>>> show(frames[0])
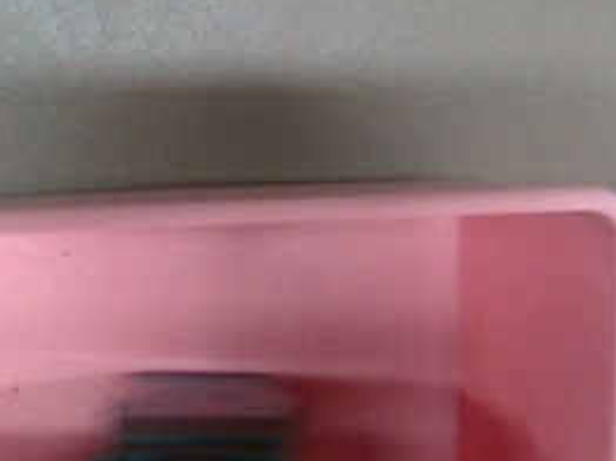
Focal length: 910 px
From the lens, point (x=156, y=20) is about 190 millimetres away.
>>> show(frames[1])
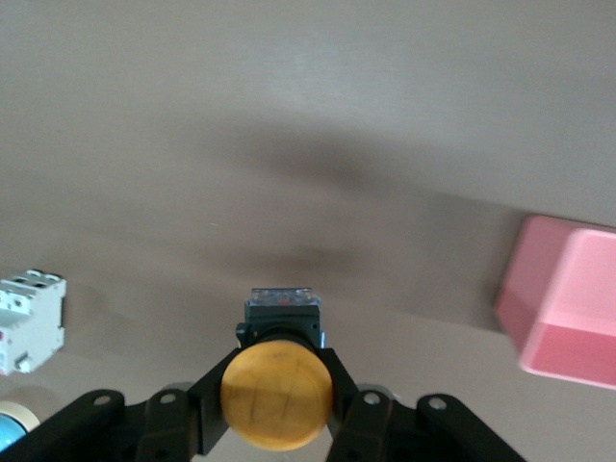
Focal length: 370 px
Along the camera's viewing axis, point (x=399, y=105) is 285 millimetres out.
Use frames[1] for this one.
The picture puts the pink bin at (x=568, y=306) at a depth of 321 millimetres.
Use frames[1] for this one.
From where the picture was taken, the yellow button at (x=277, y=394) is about 122 millimetres away.
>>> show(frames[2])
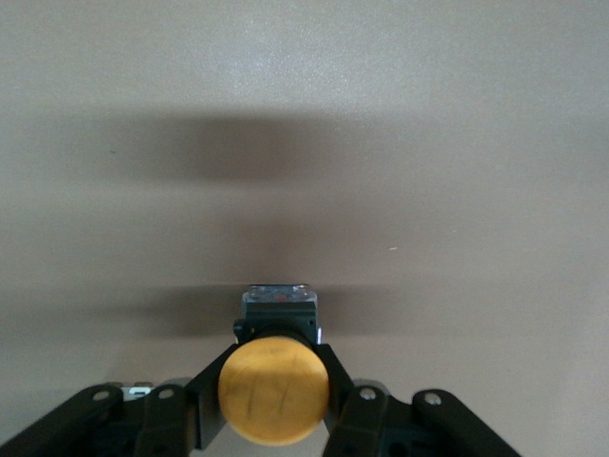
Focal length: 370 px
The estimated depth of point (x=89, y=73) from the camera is 164 millimetres.
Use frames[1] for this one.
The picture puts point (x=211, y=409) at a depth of 116 millimetres.
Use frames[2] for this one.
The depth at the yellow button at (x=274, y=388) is 120 millimetres.
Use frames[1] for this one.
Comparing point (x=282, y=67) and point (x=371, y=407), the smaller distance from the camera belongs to point (x=371, y=407).
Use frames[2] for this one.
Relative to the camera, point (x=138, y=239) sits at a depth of 186 millimetres.
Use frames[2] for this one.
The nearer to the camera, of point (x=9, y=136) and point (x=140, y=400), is point (x=140, y=400).
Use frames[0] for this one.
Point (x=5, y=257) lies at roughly 192 millimetres from the camera.
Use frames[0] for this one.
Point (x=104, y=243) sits 194 millimetres from the camera.
